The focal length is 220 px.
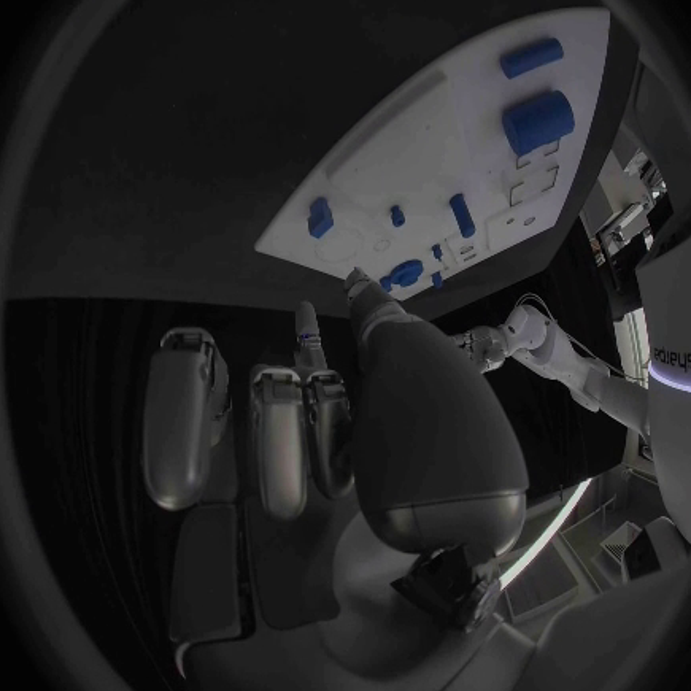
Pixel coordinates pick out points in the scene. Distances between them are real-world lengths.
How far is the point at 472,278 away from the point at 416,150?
44.8cm

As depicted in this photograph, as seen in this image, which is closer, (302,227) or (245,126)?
(245,126)

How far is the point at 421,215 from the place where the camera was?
21.1 centimetres

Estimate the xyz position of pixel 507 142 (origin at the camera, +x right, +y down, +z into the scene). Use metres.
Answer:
(0.156, -0.159, 0.133)

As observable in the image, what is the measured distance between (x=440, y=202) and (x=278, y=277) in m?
0.22

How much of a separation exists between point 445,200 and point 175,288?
0.34 metres

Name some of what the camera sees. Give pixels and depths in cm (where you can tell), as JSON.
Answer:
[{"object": "board", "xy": [409, 142], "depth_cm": 12.7}, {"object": "thick cylinder", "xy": [537, 121]}]

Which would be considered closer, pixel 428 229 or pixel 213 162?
pixel 213 162

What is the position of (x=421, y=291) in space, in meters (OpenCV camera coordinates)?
(0.186, -0.106, 0.493)

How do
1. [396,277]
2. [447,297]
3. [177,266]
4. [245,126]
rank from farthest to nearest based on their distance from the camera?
[447,297]
[396,277]
[177,266]
[245,126]

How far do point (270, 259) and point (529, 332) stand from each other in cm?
51.4

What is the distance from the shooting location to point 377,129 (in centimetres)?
11.8

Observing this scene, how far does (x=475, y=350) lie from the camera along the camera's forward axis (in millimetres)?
423

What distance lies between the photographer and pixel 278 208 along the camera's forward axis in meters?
0.18

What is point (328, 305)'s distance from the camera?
0.43 meters

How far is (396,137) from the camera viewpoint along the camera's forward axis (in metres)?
0.12

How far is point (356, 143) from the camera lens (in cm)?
13.0

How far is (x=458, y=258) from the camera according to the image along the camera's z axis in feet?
1.11
